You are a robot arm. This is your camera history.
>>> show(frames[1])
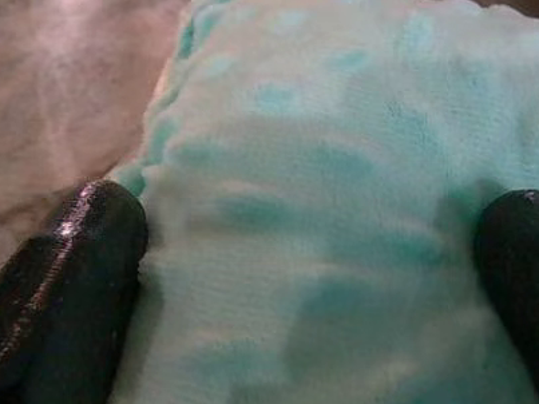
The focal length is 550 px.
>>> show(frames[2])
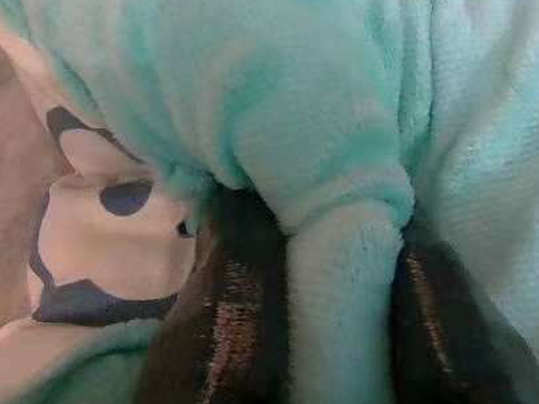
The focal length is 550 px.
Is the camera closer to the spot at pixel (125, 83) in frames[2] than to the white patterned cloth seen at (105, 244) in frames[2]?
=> Yep
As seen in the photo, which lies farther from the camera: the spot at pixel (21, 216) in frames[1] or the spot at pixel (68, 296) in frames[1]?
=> spot at pixel (21, 216) in frames[1]
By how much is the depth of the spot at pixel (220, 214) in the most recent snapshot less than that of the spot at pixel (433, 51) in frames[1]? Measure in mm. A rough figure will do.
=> 33
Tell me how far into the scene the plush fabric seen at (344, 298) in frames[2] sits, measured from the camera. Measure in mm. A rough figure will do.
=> 64
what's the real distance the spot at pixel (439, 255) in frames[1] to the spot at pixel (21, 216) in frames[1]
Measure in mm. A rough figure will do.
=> 467
